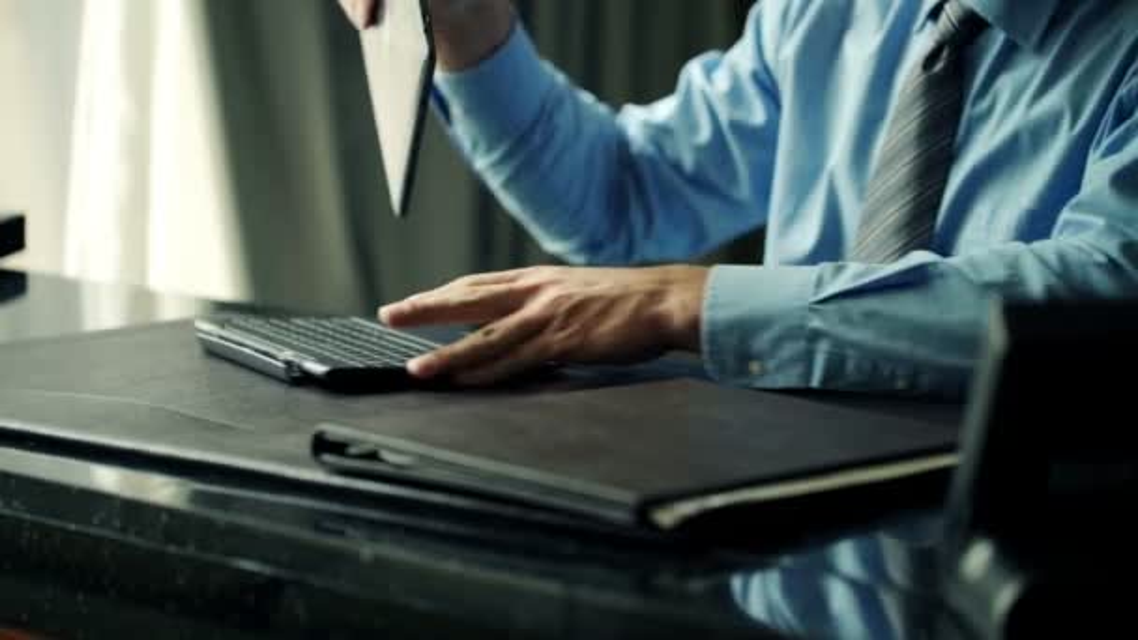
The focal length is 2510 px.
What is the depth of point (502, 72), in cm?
204.1
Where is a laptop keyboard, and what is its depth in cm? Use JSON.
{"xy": [335, 341], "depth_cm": 161.9}
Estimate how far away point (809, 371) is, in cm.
156.9
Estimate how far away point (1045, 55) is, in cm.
172.4
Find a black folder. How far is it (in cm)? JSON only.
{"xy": [644, 448], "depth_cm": 125.3}
